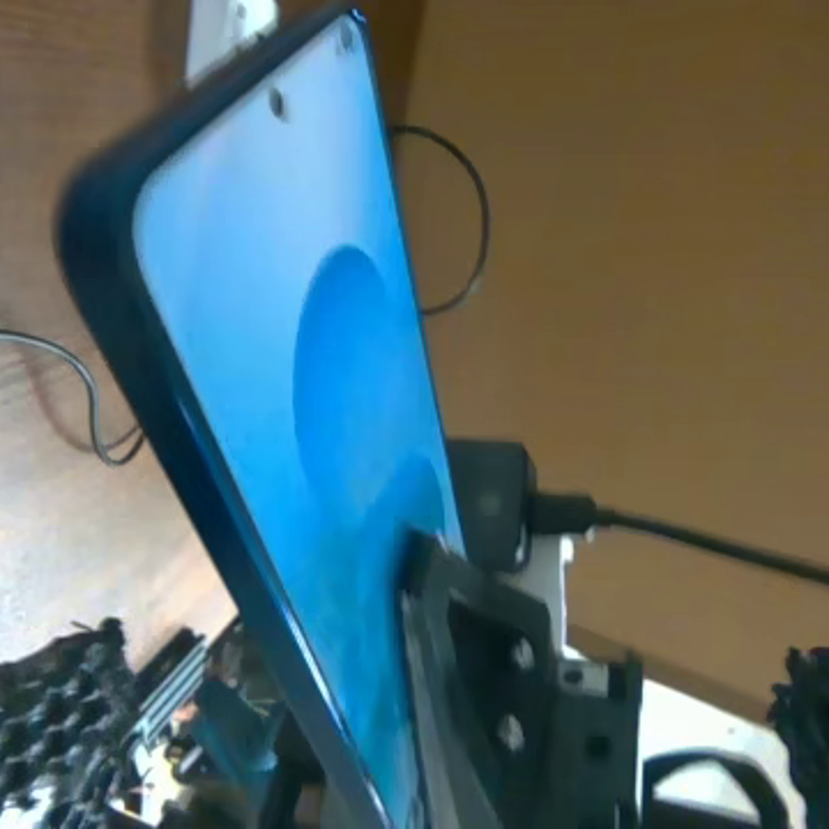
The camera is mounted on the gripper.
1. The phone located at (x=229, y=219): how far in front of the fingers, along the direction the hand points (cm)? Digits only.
1.1
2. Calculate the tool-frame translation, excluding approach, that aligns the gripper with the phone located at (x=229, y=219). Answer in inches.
left: 1.0 and up: 2.2
